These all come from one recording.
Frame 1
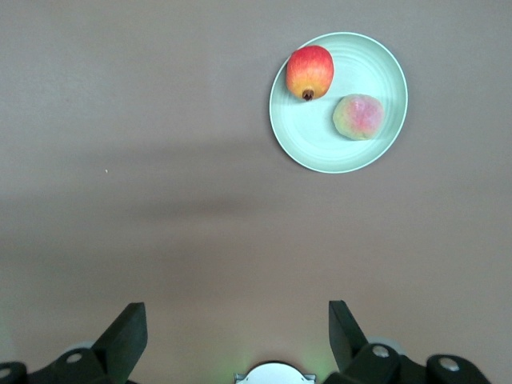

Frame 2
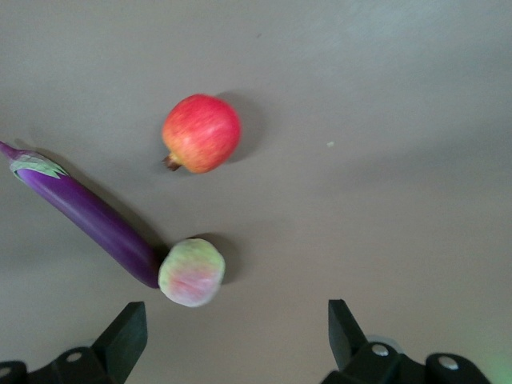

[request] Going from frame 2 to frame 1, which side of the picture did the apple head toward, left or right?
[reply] right
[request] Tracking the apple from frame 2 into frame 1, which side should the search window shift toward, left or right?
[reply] right
